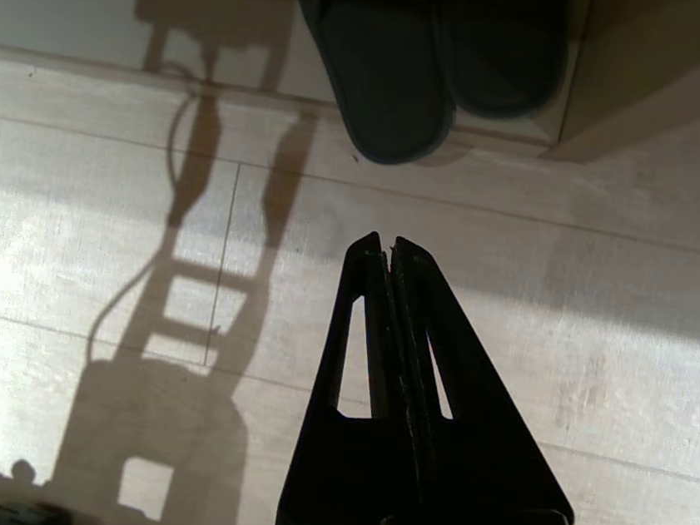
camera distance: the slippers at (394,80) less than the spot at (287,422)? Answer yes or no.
yes
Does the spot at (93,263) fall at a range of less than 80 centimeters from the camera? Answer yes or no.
yes
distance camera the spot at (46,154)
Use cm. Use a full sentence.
Measured from the camera, the spot at (46,154) is 52.2 centimeters away.
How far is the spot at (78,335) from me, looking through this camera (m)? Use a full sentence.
The depth of the spot at (78,335) is 0.532 meters.
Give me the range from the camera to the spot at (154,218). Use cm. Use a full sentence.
Looking through the camera, the spot at (154,218) is about 51.6 centimeters away.
